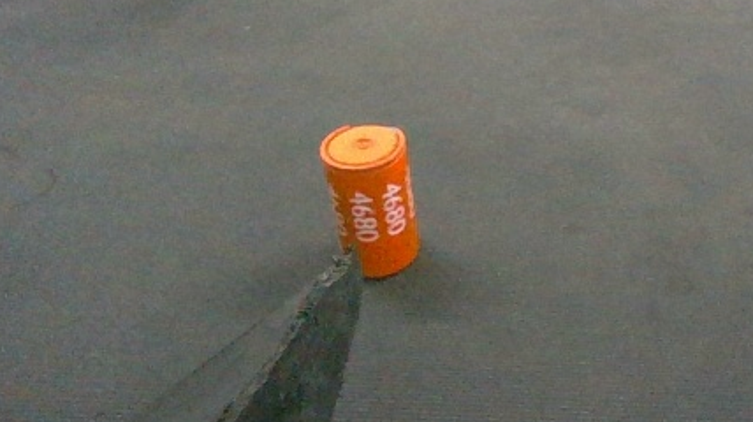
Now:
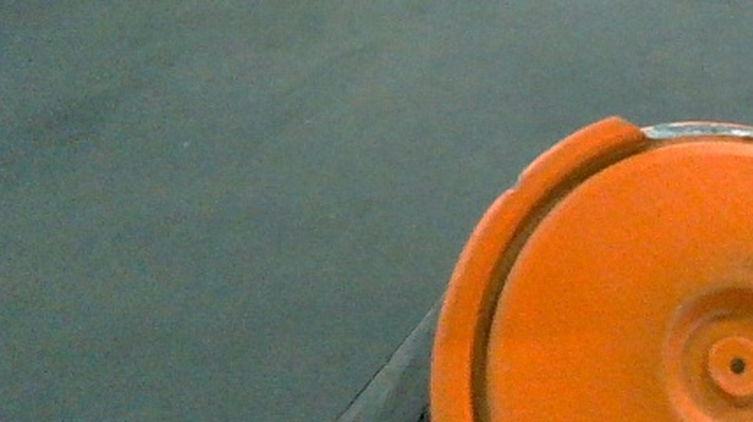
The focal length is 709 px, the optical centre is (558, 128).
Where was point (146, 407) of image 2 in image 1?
[196, 189]
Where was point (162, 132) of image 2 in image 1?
[229, 20]
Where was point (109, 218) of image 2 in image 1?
[179, 72]
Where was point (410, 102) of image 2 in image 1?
[443, 11]
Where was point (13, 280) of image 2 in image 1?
[100, 105]
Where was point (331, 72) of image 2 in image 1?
out of view
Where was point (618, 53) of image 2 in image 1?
out of view
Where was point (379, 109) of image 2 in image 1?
[415, 14]
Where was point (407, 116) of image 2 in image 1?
[439, 20]
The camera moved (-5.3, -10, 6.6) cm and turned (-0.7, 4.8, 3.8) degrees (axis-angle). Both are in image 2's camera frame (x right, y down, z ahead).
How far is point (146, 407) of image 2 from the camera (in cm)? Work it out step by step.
Match in image 1: (196, 189)
Lens distortion: small
Without the rotation = (196, 189) rotated by (0.7, -4.8, -3.8) degrees = (123, 210)
Disparity in y = 210 − 407 = -197 px
Pixels from centre = 210 − 128 = 82 px
Depth = (focal length × move down − pixels from centre × move ahead) ÷ disparity = (709 × (-10) − 82 × 6.6) ÷ (-197) = (-7090 − 541.2) ÷ (-197) = -7631.2 ÷ (-197) = 38.7 cm
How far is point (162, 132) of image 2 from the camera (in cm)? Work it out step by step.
Match in image 1: (229, 20)
Lens distortion: small
Without the rotation = (229, 20) rotated by (0.7, -4.8, -3.8) degrees = (146, 31)
Disparity in y = 31 − 132 = -101 px
Pixels from centre = 31 − 128 = -97 px
Depth = (focal length × move down − pixels from centre × move ahead) ÷ disparity = (709 × (-10) − (-97) × 6.6) ÷ (-101) = (-7090 − (-640.2)) ÷ (-101) = -6449.8 ÷ (-101) = 63.9 cm
